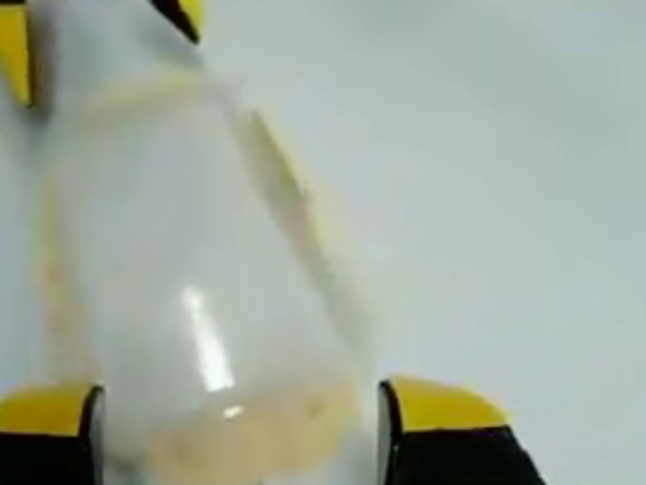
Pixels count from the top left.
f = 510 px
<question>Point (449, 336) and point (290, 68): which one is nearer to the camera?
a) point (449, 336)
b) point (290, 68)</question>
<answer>a</answer>
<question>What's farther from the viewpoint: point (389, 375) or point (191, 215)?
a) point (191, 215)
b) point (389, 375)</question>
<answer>a</answer>
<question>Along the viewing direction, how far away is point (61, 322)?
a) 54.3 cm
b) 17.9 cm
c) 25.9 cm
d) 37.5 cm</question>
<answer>b</answer>
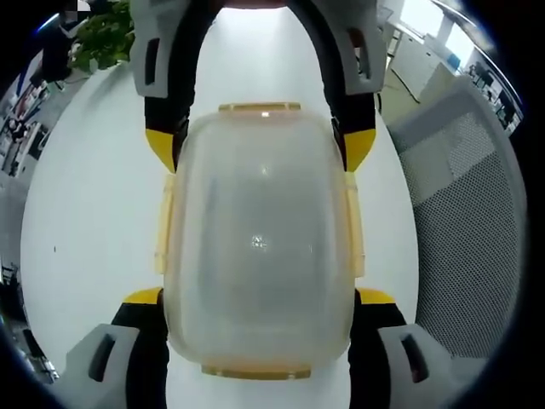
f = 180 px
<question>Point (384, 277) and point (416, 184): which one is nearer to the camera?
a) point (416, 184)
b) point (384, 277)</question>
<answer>b</answer>
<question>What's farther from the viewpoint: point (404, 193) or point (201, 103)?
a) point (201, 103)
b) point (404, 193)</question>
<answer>a</answer>
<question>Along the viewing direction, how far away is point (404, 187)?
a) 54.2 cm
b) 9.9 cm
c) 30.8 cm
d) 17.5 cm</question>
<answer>d</answer>
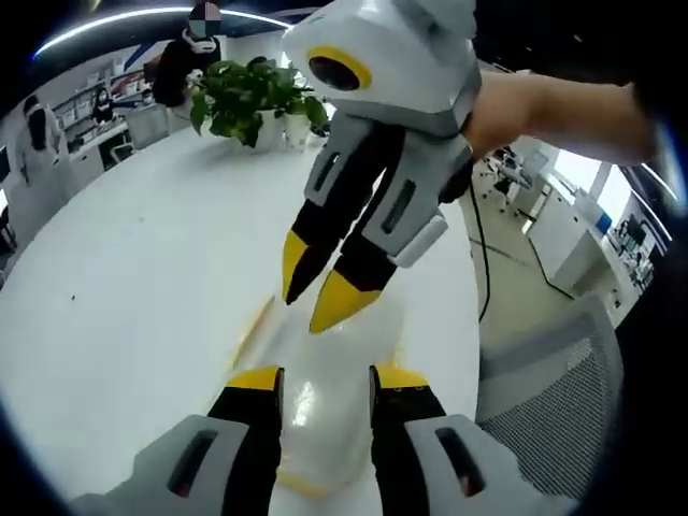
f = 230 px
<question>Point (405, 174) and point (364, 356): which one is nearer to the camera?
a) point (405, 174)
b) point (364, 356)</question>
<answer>a</answer>
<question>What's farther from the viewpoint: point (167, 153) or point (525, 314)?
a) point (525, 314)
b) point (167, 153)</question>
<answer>a</answer>
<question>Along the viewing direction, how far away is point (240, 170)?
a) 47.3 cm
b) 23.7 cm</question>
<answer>a</answer>
